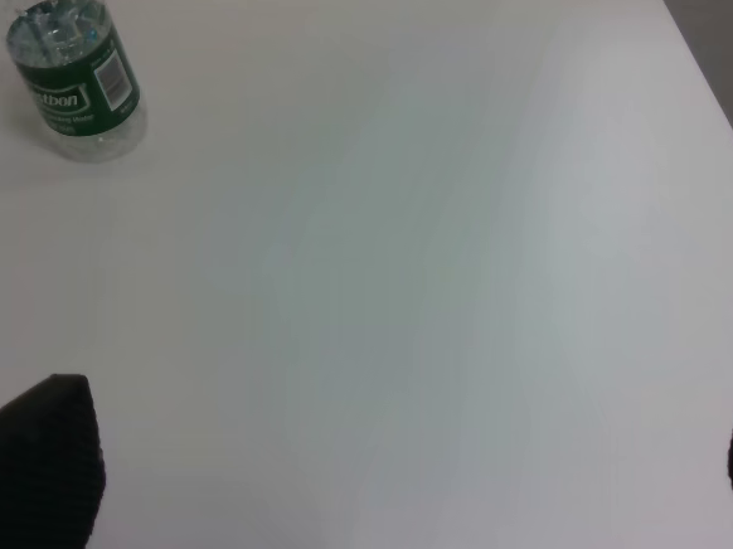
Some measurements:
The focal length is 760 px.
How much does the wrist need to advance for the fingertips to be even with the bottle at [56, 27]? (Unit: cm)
about 31.1 centimetres
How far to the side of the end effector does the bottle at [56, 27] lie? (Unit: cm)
left by 17.9 centimetres
